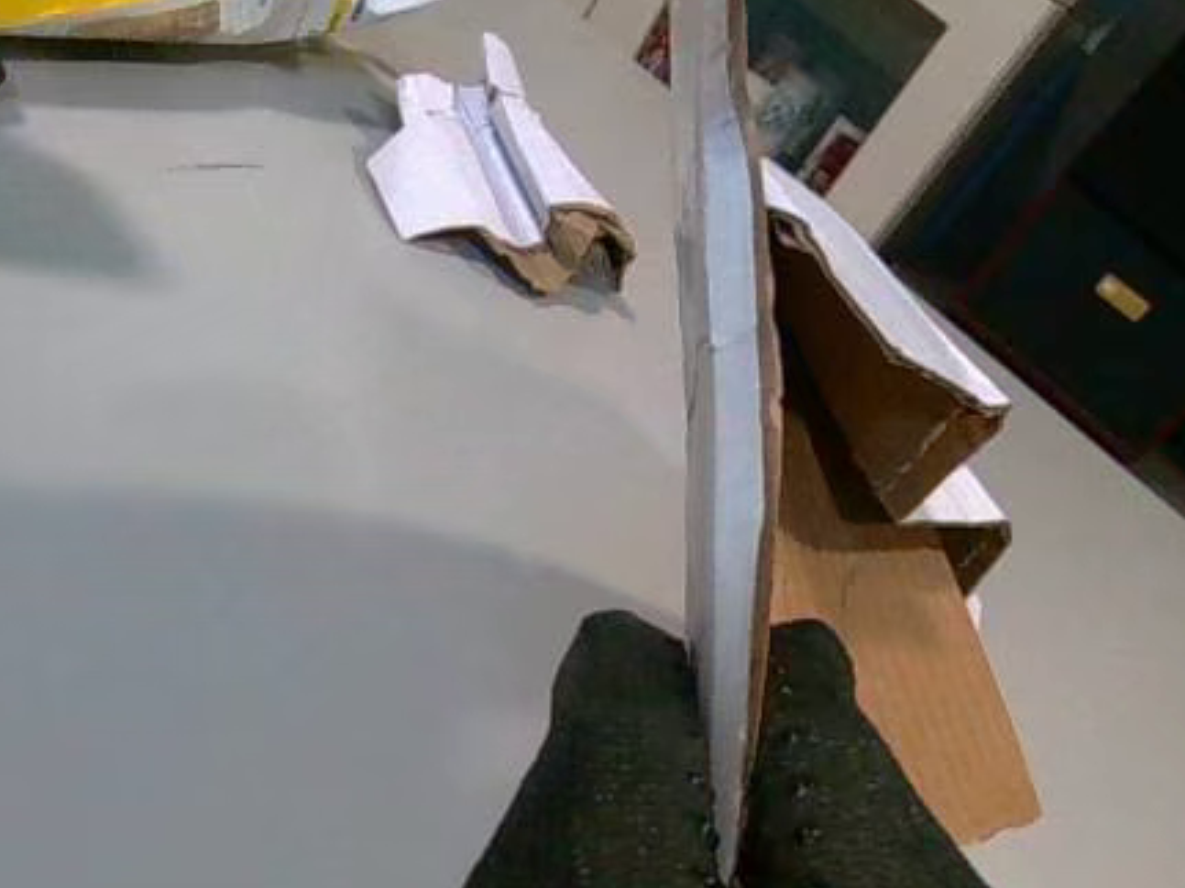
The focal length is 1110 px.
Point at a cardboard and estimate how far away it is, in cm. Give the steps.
Location: (471, 166)
Edge pixels: (410, 76), (554, 291)
Apparent span = sqrt((554 - 410)^2 + (291 - 76)^2) = 259 px
Actual span ≈ 9.3 cm
Distance from the camera = focal length * actual span / apparent span = 1110 * 9.3 / 259 = 39.9 cm
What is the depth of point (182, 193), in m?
0.307
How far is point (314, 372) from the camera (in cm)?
28.2
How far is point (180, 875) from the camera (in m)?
0.169
